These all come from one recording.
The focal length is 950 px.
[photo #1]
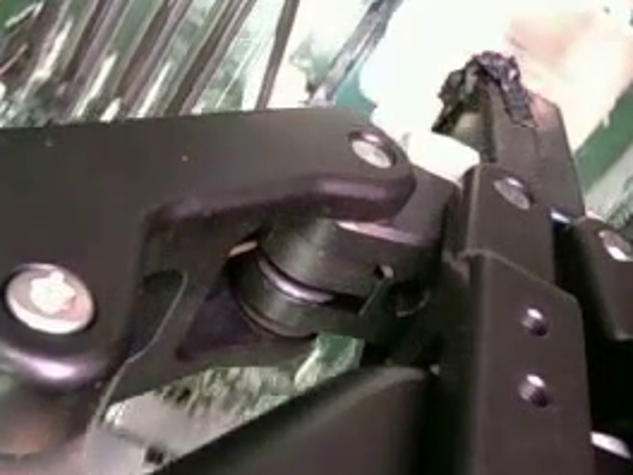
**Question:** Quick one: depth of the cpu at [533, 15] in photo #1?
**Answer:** 16.6 centimetres

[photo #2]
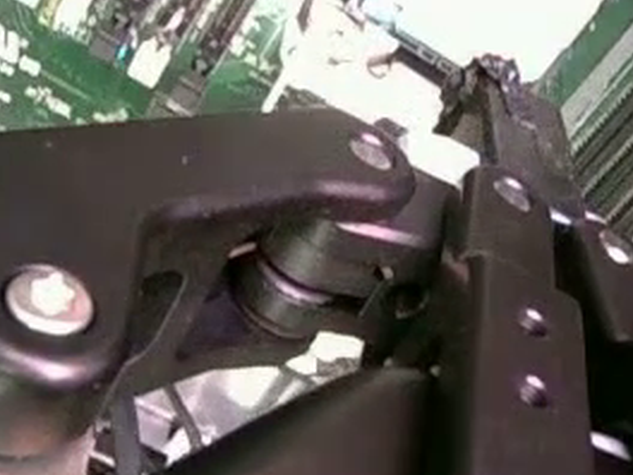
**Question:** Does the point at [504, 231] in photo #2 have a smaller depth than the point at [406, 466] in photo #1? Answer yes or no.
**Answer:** no

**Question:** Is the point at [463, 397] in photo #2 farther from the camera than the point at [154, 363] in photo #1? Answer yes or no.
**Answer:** no

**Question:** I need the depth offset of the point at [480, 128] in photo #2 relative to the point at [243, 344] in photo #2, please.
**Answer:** 3.7 centimetres

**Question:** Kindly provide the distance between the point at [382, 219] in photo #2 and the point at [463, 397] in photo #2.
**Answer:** 3.8 centimetres

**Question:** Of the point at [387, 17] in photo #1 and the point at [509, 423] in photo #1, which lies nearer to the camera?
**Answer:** the point at [509, 423] in photo #1

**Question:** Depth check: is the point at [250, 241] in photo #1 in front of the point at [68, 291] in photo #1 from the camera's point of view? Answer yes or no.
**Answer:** no

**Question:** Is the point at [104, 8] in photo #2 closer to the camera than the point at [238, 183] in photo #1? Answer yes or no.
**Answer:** no

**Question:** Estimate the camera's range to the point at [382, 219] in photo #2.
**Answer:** 11.5 centimetres

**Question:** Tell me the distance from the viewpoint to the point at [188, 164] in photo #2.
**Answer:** 9.9 centimetres

